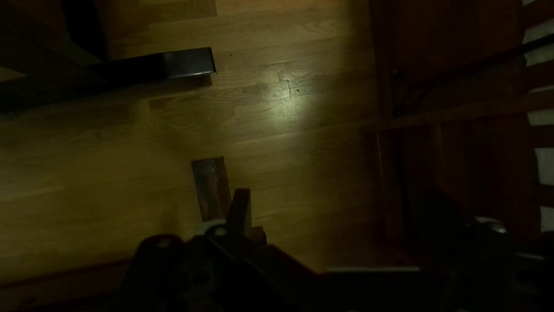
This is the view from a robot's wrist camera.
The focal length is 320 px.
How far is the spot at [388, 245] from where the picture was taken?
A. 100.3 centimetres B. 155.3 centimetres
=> A
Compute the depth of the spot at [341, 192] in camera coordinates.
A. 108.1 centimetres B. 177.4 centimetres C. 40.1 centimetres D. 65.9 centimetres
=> A
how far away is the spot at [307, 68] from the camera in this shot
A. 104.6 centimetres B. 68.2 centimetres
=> A
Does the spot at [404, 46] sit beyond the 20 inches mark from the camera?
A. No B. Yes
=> B
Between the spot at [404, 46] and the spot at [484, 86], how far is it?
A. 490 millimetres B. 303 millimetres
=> B
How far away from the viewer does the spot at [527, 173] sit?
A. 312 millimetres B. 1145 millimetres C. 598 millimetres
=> C
